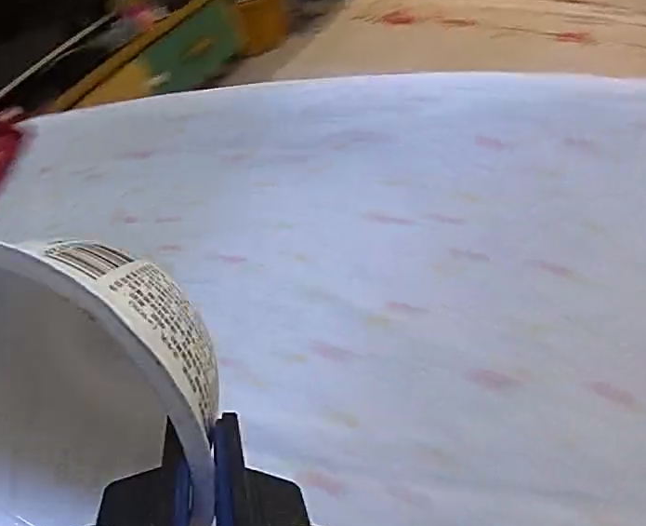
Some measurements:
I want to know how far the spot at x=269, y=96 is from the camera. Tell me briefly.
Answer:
The depth of the spot at x=269, y=96 is 0.380 m.
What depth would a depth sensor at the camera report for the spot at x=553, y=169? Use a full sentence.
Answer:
Looking through the camera, the spot at x=553, y=169 is about 0.285 m away.
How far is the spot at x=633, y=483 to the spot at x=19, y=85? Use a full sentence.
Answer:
The vector from the spot at x=633, y=483 to the spot at x=19, y=85 has a length of 1.951 m.
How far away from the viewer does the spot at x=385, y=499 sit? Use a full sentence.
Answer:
The distance from the camera to the spot at x=385, y=499 is 0.196 m.
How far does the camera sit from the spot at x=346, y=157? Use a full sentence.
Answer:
From the look of it, the spot at x=346, y=157 is 0.332 m from the camera.
